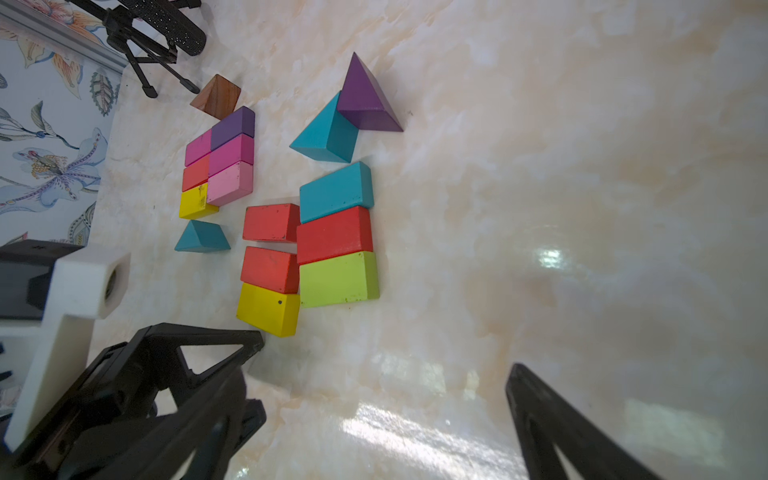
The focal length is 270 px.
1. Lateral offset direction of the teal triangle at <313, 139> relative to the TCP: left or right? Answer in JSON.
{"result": "left"}
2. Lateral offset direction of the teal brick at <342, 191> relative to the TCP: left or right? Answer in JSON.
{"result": "left"}
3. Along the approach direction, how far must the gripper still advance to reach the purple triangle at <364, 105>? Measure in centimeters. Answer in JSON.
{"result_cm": 13.2}
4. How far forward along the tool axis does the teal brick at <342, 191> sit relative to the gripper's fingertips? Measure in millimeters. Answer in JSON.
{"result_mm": 124}
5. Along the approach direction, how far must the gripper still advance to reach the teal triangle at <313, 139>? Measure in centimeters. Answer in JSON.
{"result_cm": 14.2}
